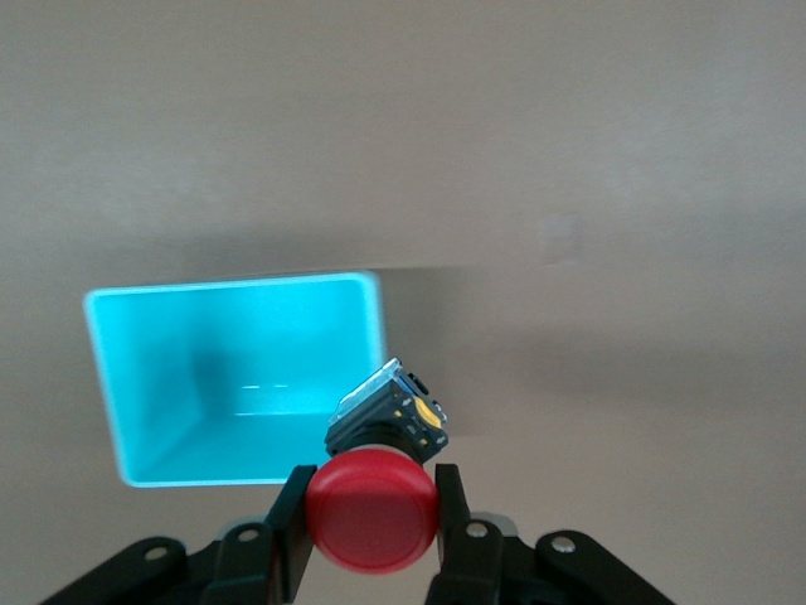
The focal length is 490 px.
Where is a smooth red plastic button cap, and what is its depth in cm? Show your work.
Position in the image: (370, 501)
Edge pixels: (306, 511), (437, 511)
Span in the image = 437 − 306 = 131 px
True span ≈ 3.6 cm
Distance = focal length × true span / span in the image = 490 × 3.6 / 131 = 13.5 cm
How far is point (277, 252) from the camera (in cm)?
29.7
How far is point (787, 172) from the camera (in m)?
0.268
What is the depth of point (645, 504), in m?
0.315
